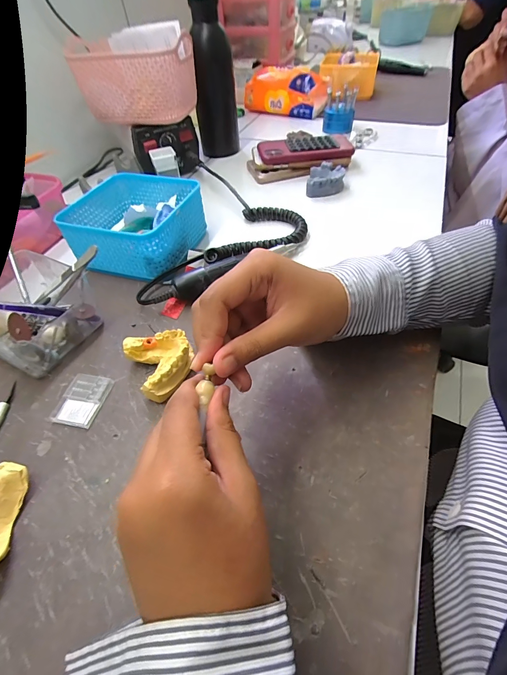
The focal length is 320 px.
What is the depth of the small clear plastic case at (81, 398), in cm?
27.0
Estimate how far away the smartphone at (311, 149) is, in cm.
52.4
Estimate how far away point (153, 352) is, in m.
0.27
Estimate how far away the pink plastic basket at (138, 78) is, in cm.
45.5
